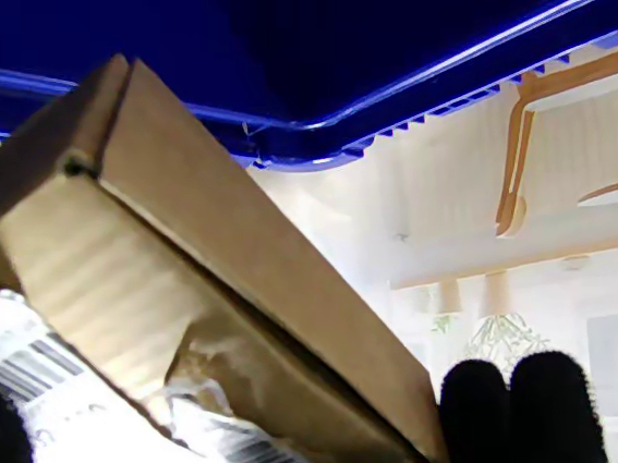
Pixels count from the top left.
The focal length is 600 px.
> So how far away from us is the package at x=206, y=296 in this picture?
8.8 centimetres
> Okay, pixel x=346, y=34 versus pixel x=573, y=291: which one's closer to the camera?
Pixel x=346, y=34
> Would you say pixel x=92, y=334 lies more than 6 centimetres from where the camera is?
Yes
